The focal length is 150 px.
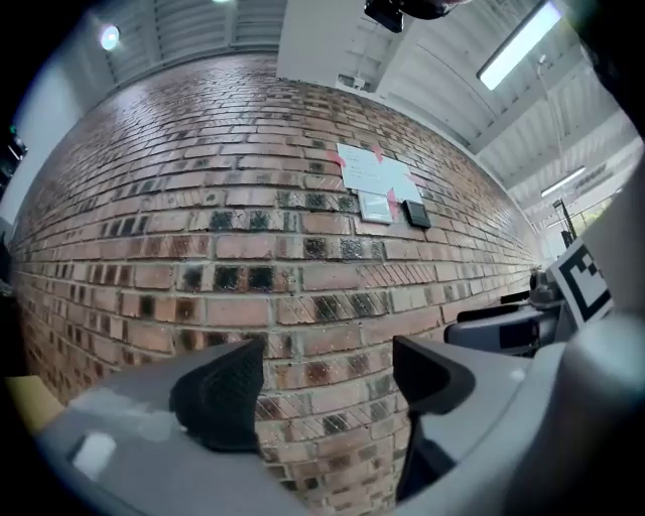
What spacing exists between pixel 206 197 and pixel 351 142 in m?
0.497

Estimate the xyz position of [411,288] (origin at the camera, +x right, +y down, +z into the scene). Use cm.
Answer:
(20.7, 6.3, 34.4)

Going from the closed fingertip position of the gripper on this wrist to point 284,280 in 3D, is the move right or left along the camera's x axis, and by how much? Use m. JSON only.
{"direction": "left", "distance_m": 0.087}

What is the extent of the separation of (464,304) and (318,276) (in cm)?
47.9

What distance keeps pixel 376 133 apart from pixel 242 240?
2.330 feet

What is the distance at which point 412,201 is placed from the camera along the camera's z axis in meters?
0.425

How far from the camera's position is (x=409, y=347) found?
69mm

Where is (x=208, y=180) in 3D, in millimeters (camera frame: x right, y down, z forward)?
(-291, -201, 290)

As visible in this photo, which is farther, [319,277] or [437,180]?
[437,180]

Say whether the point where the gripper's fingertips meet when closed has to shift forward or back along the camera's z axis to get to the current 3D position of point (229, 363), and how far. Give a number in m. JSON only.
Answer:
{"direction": "back", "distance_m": 0.058}

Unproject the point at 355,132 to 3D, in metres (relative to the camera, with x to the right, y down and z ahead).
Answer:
(0.112, -0.526, 0.497)

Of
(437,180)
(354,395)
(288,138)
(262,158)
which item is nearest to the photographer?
(354,395)

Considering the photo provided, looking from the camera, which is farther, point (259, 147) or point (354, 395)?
point (259, 147)

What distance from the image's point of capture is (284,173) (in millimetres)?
347

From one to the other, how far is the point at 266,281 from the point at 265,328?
8.3 cm

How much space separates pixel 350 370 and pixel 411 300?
0.211 meters

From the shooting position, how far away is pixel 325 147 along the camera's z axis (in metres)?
0.417

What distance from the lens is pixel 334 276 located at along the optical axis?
303 millimetres

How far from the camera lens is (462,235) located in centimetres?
48.7

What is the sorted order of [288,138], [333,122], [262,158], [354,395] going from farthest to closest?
[333,122], [288,138], [262,158], [354,395]

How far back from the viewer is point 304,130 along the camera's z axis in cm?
42.6

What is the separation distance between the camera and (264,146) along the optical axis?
36.1 cm

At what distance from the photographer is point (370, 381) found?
0.257 m

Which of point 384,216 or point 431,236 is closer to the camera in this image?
point 384,216

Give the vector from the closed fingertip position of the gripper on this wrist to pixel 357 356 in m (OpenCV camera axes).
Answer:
(0.050, 0.129, 0.158)

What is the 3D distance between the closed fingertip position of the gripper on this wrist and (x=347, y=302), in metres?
0.187

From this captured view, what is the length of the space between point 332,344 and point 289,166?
0.431m
